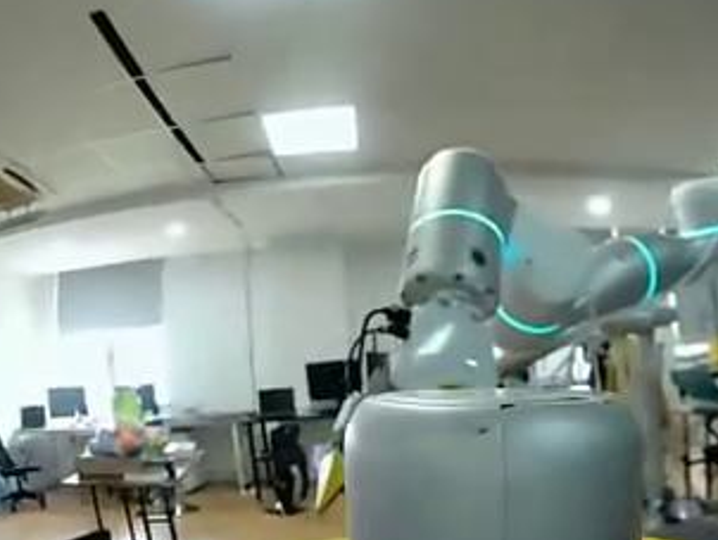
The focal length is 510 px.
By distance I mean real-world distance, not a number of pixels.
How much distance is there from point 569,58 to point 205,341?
392.8cm

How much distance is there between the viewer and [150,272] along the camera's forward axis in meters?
4.898

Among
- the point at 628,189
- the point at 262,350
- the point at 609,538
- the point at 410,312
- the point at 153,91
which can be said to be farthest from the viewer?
the point at 262,350

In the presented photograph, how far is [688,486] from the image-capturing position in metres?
2.027

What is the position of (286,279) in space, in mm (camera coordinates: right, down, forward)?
(-707, 81, 4857)

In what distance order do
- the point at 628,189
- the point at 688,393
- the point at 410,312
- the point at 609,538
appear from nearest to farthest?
1. the point at 609,538
2. the point at 410,312
3. the point at 688,393
4. the point at 628,189

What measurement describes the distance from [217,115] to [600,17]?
2228 mm

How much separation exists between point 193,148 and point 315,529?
2.740 metres

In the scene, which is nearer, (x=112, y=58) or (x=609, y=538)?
(x=609, y=538)

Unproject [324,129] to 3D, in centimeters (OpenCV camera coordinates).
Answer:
(-25.9, -91.0, 322.7)

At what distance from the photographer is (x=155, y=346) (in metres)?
4.732

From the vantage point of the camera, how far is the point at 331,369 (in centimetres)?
438.6

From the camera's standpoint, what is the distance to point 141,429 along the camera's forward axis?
1.951 meters

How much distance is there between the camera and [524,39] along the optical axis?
2308mm

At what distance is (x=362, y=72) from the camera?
265.8cm

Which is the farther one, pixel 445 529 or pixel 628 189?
pixel 628 189

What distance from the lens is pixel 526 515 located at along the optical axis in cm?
6.1

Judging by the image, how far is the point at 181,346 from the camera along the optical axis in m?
4.728

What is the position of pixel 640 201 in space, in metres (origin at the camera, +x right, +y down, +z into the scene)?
(2.503, -0.688, 4.032)

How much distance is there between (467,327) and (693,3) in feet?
7.805

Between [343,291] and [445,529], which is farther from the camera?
[343,291]

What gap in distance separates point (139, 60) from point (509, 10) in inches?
72.37

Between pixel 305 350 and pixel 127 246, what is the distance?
7.013 feet
